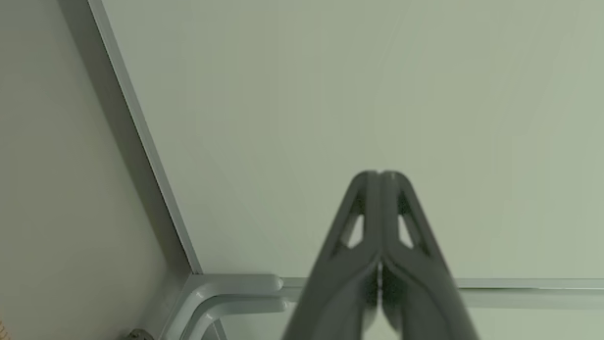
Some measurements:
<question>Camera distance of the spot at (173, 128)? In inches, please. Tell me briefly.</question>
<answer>In camera coordinates, the spot at (173, 128) has a depth of 31.1 in.</answer>
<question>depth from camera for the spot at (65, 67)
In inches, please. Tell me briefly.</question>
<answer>The spot at (65, 67) appears at a camera distance of 29.1 in.</answer>
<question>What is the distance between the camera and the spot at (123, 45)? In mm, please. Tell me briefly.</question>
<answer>From where the picture was taken, the spot at (123, 45) is about 720 mm away.</answer>
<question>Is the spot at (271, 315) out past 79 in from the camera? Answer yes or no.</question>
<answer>No.</answer>
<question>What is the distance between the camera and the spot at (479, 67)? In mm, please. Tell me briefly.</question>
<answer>The spot at (479, 67) is at a depth of 634 mm.</answer>
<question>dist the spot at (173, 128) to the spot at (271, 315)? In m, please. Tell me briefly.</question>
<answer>The spot at (271, 315) lies at a distance from the spot at (173, 128) of about 0.456 m.</answer>
